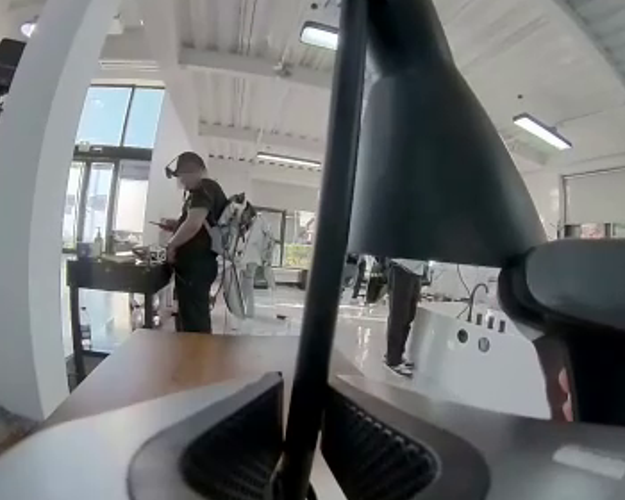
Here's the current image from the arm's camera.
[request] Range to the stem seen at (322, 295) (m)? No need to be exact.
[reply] Approximately 0.1 m.
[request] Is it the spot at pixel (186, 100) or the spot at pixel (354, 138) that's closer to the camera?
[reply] The spot at pixel (354, 138).
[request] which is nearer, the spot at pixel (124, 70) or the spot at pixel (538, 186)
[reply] The spot at pixel (538, 186).
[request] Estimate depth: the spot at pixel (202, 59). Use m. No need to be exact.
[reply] Approximately 2.2 m.
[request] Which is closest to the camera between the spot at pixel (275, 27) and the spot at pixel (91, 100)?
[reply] The spot at pixel (275, 27).
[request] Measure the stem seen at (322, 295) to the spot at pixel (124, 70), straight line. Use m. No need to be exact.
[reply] Approximately 7.7 m.
